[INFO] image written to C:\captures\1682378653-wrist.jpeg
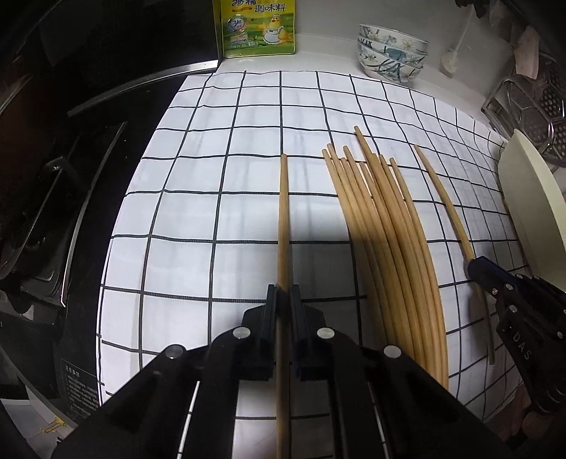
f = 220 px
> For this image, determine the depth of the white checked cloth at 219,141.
180 mm
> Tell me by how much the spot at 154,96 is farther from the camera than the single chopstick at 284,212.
75 mm
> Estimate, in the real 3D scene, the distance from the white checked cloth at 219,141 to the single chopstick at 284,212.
95 mm
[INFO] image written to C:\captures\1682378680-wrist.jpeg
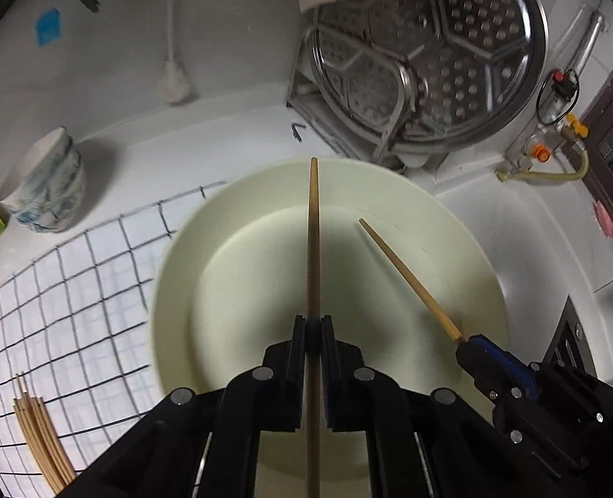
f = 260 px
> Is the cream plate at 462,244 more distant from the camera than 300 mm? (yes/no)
no
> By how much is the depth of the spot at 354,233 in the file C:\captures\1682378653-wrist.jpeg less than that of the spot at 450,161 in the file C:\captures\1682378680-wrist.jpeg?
170 mm
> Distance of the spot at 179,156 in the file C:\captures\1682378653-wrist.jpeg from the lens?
169 mm
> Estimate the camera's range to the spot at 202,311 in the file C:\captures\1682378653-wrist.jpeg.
123 mm
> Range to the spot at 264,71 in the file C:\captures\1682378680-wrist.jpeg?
347 mm
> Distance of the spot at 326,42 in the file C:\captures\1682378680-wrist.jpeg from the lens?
280 mm
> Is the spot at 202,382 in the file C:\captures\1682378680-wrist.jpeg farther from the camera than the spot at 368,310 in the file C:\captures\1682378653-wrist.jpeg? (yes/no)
yes
